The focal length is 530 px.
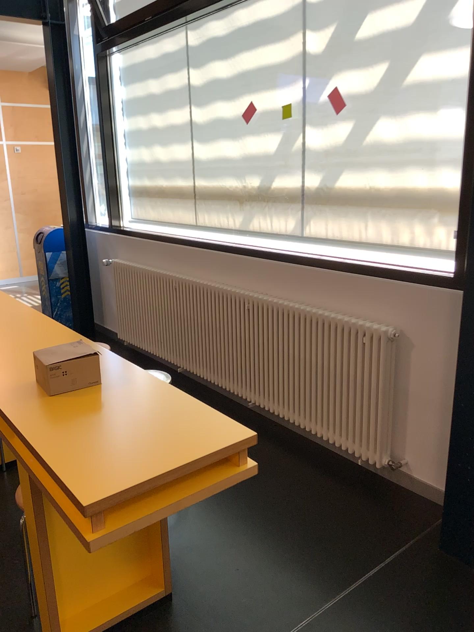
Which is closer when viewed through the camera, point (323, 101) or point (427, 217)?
point (427, 217)

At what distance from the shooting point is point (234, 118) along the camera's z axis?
134 inches

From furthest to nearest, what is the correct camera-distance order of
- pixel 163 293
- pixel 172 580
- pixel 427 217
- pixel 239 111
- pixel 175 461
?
pixel 163 293 > pixel 239 111 > pixel 427 217 > pixel 172 580 > pixel 175 461

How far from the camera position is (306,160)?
311 cm

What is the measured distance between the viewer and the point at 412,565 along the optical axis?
7.12 feet

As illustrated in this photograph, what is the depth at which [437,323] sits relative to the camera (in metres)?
2.41

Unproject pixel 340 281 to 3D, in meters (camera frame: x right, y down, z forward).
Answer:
(0.56, -0.15, 2.82)

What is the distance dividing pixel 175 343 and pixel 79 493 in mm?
2982

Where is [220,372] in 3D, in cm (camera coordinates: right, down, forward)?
(-12, 45, 375)

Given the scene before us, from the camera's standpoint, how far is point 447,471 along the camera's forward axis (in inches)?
91.3

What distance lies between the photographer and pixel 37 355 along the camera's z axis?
5.84 feet

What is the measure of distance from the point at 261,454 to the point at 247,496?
400 mm

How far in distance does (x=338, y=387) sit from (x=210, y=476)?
158 centimetres

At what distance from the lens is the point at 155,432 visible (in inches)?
57.9

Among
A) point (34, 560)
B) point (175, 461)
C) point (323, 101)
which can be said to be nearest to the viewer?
point (175, 461)

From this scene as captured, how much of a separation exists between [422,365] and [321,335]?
0.57 metres

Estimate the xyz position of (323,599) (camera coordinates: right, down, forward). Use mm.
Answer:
(333, 1107, 2004)

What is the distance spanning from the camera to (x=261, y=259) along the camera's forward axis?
3.32 metres

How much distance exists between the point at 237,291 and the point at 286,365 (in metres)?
0.61

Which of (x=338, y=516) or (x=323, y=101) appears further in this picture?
(x=323, y=101)

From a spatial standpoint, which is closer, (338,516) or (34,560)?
(34,560)

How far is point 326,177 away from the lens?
3045 millimetres

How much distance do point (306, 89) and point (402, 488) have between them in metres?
2.19
